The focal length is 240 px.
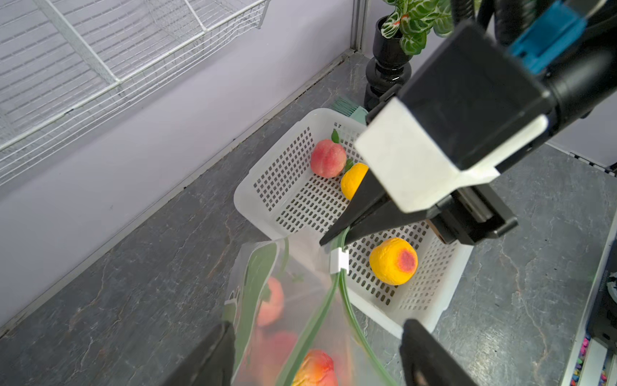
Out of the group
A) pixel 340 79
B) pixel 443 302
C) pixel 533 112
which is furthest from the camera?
pixel 340 79

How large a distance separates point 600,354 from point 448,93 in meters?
0.552

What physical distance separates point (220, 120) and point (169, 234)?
0.262m

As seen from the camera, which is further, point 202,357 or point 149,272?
point 149,272

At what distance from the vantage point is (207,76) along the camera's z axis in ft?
1.652

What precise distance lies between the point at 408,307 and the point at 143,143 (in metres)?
0.552

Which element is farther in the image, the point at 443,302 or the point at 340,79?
the point at 340,79

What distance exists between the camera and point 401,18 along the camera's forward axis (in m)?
0.409

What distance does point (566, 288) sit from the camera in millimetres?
402

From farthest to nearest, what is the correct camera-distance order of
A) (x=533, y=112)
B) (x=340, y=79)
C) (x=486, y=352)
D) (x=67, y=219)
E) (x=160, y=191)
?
(x=340, y=79) > (x=160, y=191) > (x=67, y=219) > (x=486, y=352) > (x=533, y=112)

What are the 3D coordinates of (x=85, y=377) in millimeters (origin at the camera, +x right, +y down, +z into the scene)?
(-355, 274, 390)

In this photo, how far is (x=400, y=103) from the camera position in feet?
0.278

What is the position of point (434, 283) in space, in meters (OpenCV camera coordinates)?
(0.179, 0.120, 0.341)

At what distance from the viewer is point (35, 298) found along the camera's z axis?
46.9 centimetres

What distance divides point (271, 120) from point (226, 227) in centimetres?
29.3

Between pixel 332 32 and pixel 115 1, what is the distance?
51.8 cm

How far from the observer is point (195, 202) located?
1.752 ft

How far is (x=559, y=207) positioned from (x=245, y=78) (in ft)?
2.316

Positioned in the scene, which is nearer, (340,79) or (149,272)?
(149,272)

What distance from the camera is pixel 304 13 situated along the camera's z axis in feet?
1.951

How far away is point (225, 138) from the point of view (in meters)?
0.614

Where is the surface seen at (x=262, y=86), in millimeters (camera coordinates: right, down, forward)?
(-115, -249, 615)

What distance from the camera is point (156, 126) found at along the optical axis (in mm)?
485
